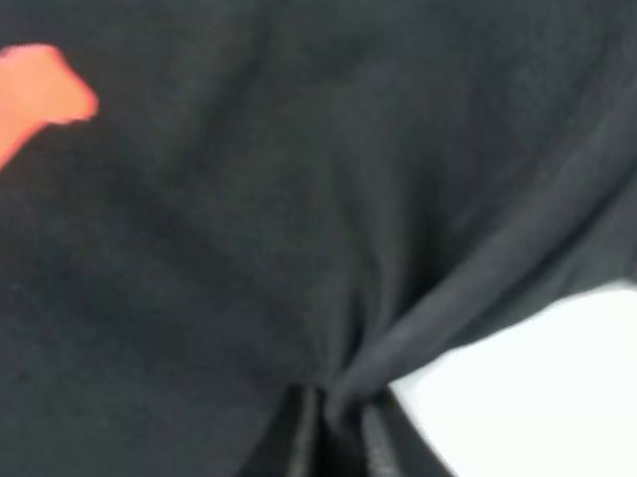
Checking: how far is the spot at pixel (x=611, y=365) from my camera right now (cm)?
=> 12 cm
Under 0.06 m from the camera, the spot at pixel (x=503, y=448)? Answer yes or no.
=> No
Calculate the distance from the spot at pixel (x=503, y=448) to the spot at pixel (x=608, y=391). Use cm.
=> 2 cm
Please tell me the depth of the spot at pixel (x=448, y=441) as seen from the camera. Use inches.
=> 5 in
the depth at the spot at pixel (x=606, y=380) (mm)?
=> 118 mm
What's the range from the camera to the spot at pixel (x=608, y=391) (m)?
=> 0.12 m
